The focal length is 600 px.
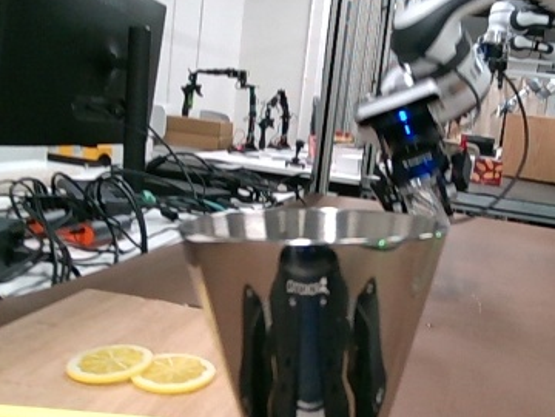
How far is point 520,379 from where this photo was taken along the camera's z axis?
513 mm

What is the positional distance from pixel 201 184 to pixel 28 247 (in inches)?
24.30

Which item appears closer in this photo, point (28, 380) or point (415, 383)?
point (28, 380)

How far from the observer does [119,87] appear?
1223mm

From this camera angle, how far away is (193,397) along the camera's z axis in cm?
40.9

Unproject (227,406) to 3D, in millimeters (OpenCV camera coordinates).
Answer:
(-32, 131, 401)

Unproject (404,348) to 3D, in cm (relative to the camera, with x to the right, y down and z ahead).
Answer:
(2.4, 2.6, 10.8)

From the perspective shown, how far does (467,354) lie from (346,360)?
509 mm

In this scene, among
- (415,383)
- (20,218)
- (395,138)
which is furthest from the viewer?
(20,218)

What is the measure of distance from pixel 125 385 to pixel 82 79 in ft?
2.654

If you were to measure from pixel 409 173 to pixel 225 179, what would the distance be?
75.2cm

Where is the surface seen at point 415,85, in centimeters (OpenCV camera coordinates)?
(16.1, -14.2, 67.9)

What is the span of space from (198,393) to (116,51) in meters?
0.916

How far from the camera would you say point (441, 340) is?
0.596 meters

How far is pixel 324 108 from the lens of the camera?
59.69 inches

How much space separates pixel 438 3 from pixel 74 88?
2.224 ft

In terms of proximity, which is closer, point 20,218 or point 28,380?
point 28,380

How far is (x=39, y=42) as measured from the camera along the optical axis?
0.987m

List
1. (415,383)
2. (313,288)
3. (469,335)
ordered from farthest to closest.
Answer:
1. (469,335)
2. (415,383)
3. (313,288)

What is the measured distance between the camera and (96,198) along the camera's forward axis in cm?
92.5

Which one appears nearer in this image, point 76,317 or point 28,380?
point 28,380

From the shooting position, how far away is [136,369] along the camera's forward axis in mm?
431

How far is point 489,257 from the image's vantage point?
102.2 centimetres
